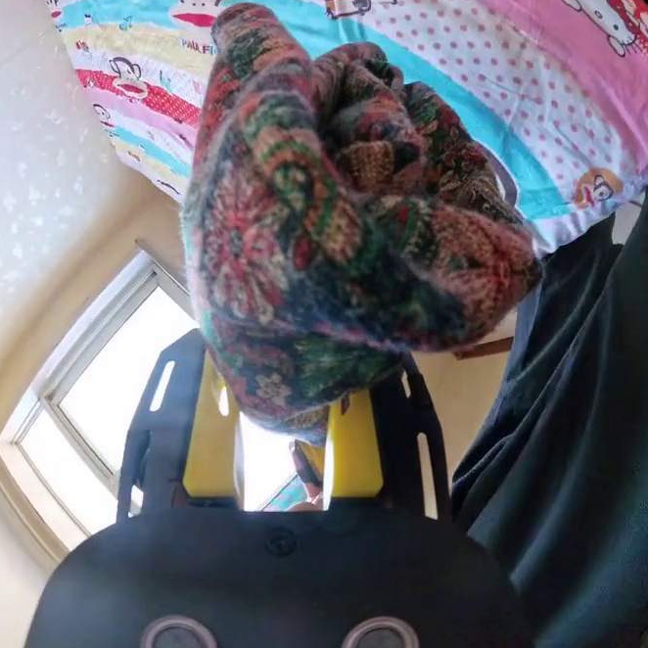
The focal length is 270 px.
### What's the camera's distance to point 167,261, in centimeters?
Seen from the camera, point 167,261 lies at a depth of 136.7 cm.

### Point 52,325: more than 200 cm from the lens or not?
No.

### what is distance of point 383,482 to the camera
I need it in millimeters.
Point 383,482 appears at a camera distance of 64 mm.

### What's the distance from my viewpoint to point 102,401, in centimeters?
The estimated depth of point 102,401 from the camera is 129.0 cm.

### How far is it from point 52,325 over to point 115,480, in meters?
Point 52,325 and point 115,480 are 1.047 m apart.

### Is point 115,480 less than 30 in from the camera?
No.

